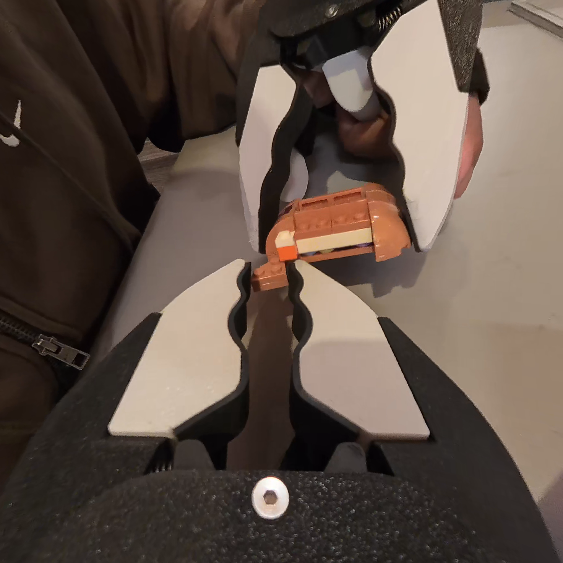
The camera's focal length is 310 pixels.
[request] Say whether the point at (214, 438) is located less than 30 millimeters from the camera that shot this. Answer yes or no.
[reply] no
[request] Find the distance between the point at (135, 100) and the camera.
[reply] Its depth is about 309 millimeters.
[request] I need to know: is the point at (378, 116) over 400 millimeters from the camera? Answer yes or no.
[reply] no
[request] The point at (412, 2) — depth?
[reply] About 122 millimeters from the camera.
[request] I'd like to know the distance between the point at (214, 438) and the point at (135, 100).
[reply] About 351 millimeters, straight-line.
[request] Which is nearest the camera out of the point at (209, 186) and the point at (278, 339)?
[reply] The nearer one is the point at (278, 339).
